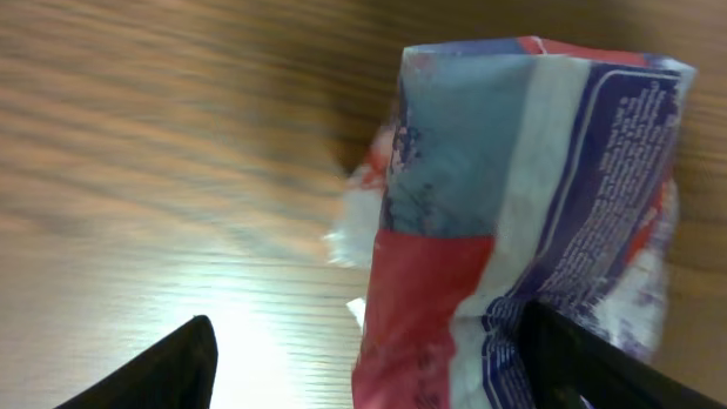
Out of the point at (155, 200) and the point at (168, 347), which is closer in? point at (168, 347)
Roughly how far is the point at (155, 200) from the point at (168, 347) in the actual scene? Report lengths in mm. 118
Now find how far the point at (200, 266) is from the point at (665, 370). Report lengths in mm. 283
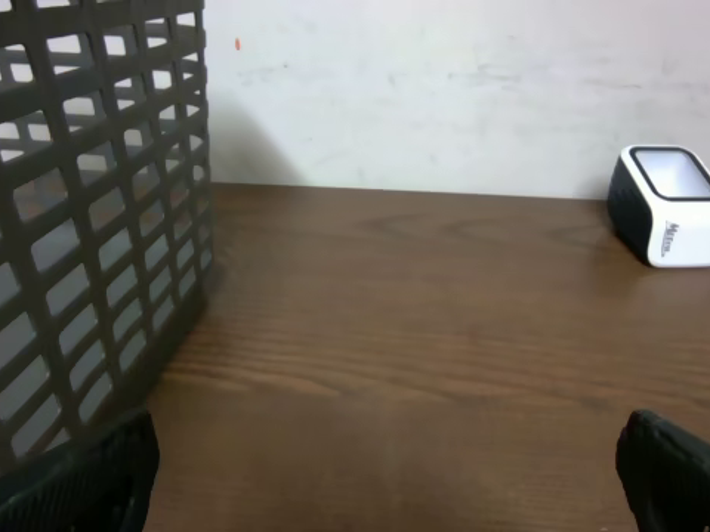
Out of the point at (227, 141) and the point at (40, 339), which is closer in? point at (40, 339)
Roughly how far is the point at (401, 42) from the point at (227, 141) in the actual scene? Report lengths in mm. 247
Now find how far the point at (120, 352) is from the point at (345, 398). Report lengths in mm. 139
